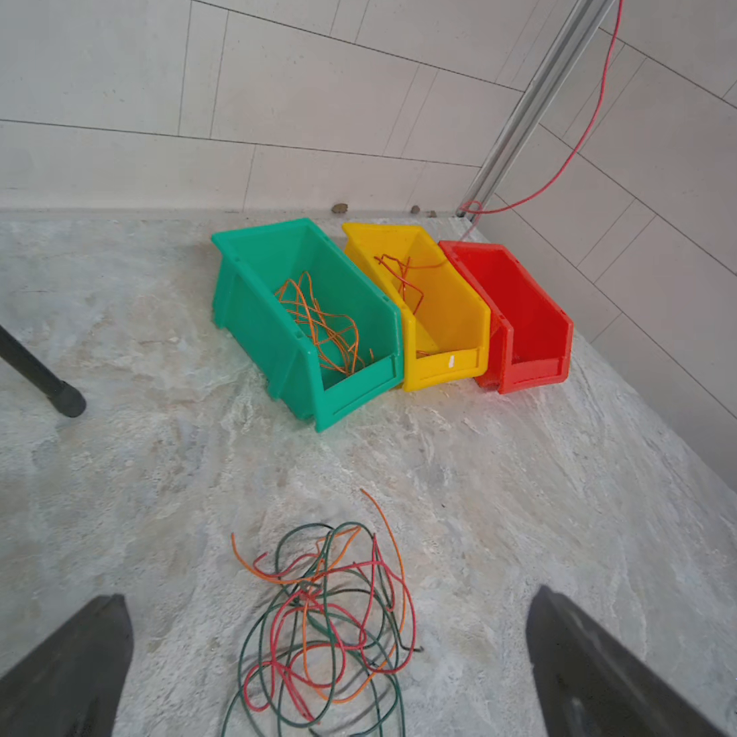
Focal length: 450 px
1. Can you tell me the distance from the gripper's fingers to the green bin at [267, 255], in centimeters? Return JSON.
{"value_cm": 38.1}
